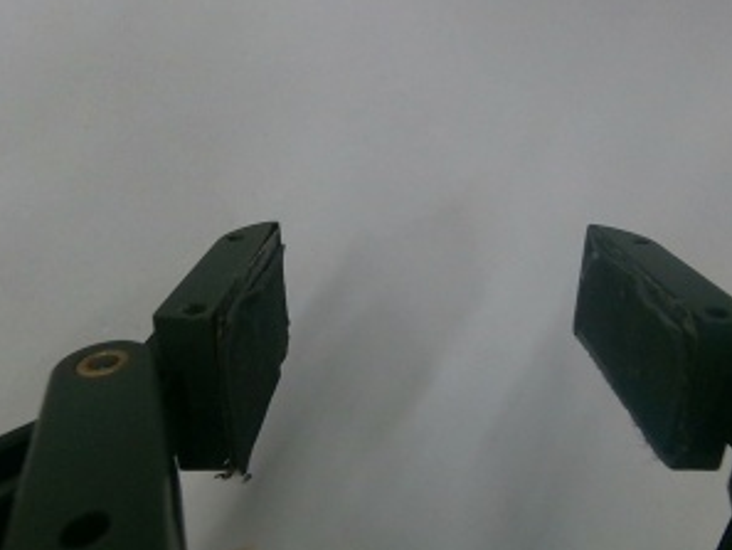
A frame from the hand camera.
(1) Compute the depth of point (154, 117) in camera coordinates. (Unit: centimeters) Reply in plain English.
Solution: In this image, the depth of point (154, 117) is roughly 14 cm.
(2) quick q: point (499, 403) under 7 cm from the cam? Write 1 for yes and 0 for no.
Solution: 0
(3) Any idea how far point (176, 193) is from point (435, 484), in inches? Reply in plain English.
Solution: The distance of point (176, 193) from point (435, 484) is about 4 in.
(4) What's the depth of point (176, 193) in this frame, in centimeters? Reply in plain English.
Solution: Along the camera's viewing axis, point (176, 193) is 14 cm out.
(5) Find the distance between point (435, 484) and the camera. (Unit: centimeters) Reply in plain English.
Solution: The range from the camera to point (435, 484) is 13 cm.
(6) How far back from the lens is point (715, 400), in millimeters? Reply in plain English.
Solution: In this image, the depth of point (715, 400) is roughly 74 mm.
